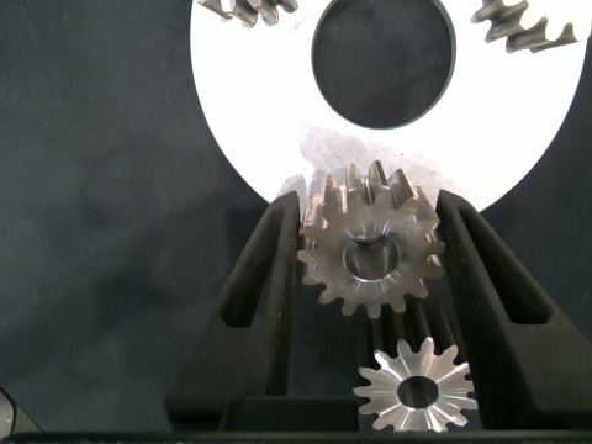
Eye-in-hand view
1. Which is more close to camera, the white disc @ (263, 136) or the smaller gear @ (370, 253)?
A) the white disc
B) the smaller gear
B
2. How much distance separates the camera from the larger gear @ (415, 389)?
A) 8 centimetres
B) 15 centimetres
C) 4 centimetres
B
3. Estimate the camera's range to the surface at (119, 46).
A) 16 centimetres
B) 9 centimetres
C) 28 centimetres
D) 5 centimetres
A
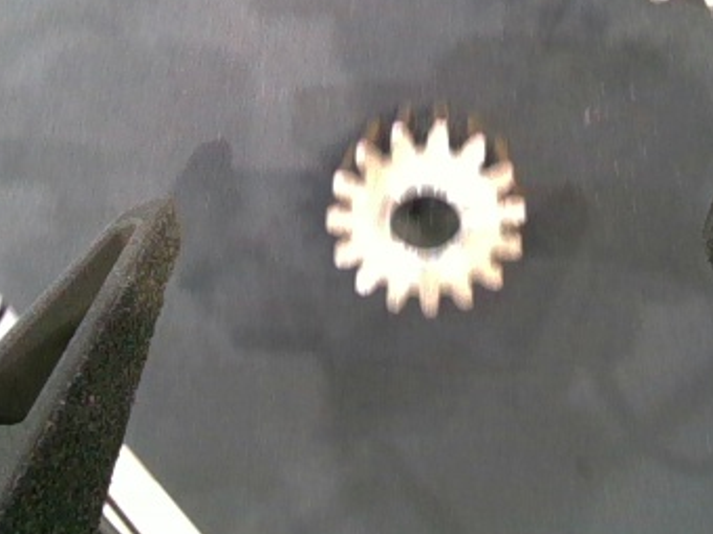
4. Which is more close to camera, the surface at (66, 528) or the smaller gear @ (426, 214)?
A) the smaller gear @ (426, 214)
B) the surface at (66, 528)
B
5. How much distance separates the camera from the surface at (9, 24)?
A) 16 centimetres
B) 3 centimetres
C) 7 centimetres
A
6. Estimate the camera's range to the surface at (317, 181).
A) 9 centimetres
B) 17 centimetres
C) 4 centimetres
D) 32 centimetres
B
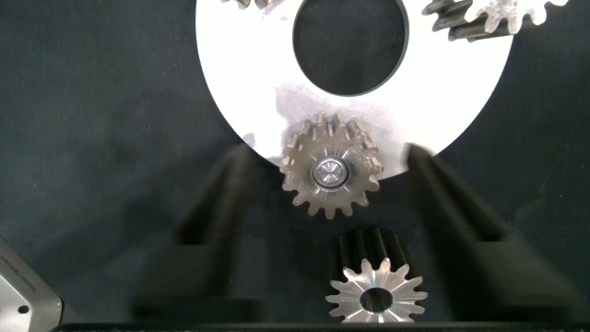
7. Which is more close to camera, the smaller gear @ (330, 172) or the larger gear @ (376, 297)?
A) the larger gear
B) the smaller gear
B
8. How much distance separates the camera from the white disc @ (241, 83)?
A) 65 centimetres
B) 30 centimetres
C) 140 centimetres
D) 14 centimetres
D
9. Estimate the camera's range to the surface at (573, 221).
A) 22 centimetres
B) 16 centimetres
B
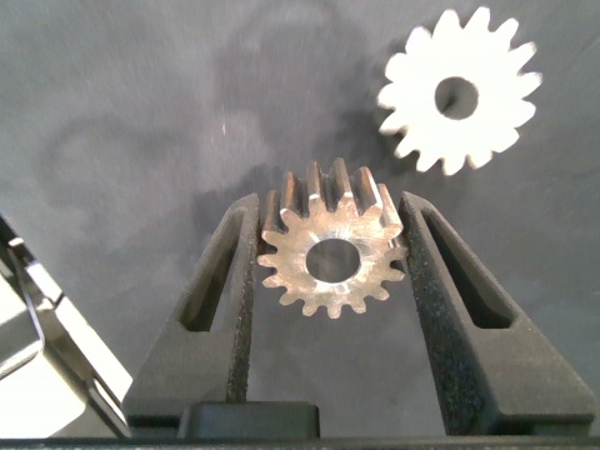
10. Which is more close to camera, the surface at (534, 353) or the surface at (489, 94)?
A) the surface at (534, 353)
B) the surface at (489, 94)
A
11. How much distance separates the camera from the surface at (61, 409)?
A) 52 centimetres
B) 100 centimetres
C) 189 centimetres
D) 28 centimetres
D
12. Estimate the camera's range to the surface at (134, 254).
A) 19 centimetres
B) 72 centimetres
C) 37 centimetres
A
